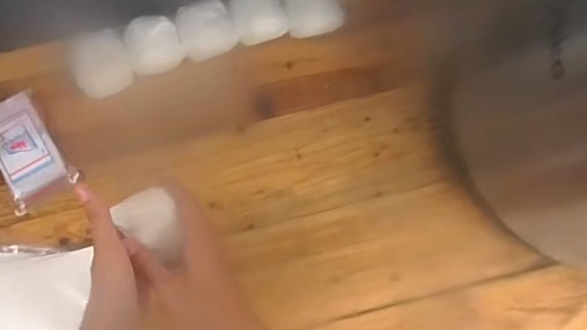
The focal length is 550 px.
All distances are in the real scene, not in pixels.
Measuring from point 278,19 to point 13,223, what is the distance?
1.467 ft

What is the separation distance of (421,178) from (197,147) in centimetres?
30.1

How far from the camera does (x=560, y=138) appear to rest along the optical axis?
1.947ft

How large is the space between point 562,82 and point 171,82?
0.447m

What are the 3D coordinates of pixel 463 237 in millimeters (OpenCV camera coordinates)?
(208, 90, 780)

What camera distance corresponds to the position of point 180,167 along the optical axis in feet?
2.347

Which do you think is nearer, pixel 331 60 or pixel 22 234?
pixel 22 234

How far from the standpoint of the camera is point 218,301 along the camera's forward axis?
0.461m

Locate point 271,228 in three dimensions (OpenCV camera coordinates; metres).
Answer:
(-0.034, 0.080, 0.729)

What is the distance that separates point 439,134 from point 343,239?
0.627 feet

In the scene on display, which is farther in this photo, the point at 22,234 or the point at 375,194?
the point at 375,194

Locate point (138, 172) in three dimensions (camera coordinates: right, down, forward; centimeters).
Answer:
(-21.0, 1.0, 71.2)

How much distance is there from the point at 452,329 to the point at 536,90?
0.323 metres

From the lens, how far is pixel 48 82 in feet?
2.319

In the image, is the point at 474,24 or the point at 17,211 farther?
the point at 474,24

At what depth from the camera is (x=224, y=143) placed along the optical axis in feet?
2.392

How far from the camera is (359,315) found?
2.416 ft

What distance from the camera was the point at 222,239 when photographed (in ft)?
2.336

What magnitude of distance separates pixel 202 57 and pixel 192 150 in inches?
5.29

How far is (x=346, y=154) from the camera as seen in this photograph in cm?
76.8

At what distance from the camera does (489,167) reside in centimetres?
71.0
